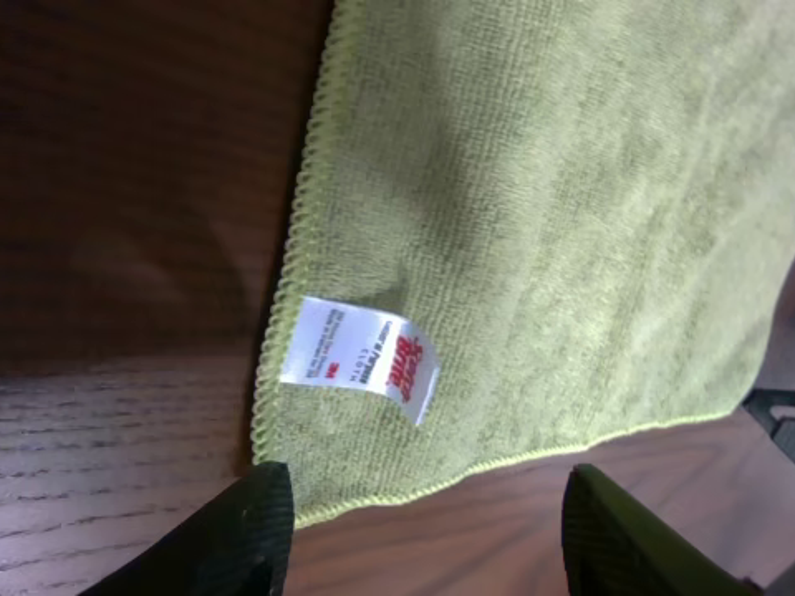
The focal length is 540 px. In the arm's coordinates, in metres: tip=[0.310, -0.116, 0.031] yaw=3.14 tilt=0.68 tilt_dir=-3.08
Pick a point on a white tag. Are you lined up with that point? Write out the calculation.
White tag: at (361, 350)
Going straight down, the gripper lands at: (306, 385)
Error right in the picture ~ 0.015 m
Error up in the picture ~ 0.005 m
Picture right, in the arm's axes = (cos(yaw), sin(yaw)) = (cos(3.14), sin(3.14)) = (-1.000, 0.002)
Picture up, in the arm's axes = (-sin(yaw), cos(yaw)) = (-0.002, -1.000)
Move = error right * picture right + error up * picture up = 0.015 * (-1.000, 0.002) + 0.005 * (-0.002, -1.000) = (-0.015, -0.005) m
Goal = tip + move = (0.310, -0.116) + (-0.015, -0.005) = (0.295, -0.121) m
Length of the move = sqrt((-0.015)**2 + (-0.005)**2) = 0.016 m
Lined up (within 0.02 m)? 0.016 < 0.02, so yes
